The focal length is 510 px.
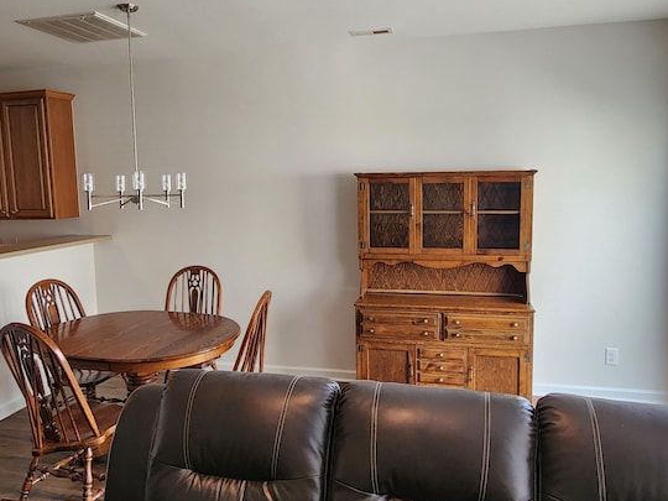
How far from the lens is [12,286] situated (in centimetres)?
364

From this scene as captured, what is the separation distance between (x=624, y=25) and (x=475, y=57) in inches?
37.9

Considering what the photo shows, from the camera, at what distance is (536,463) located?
1.45 meters

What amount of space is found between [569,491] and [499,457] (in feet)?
0.63

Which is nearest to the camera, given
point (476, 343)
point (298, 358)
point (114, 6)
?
point (114, 6)

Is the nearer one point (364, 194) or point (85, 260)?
point (364, 194)

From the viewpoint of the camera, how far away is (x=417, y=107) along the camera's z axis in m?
3.72

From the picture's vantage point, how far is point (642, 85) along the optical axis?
338 cm

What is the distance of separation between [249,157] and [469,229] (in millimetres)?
1801

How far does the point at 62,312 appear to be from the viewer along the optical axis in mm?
3855

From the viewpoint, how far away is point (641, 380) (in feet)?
11.9

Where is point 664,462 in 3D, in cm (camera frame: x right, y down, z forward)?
(86, 55, 134)

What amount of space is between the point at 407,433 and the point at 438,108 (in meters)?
2.75

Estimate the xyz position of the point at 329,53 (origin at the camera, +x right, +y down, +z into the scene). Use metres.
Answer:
(-0.03, -1.48, 3.79)

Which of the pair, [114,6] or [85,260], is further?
[85,260]

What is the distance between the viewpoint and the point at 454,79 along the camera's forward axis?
3640 millimetres

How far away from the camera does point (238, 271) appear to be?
418 centimetres

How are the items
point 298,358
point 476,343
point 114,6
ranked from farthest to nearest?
point 298,358
point 476,343
point 114,6

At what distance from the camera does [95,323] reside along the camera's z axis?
3.15 m

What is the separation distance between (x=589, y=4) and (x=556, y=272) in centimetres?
175

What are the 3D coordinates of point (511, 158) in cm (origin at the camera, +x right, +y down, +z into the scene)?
(127, -65, 361)

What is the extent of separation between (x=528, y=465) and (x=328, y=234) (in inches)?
106
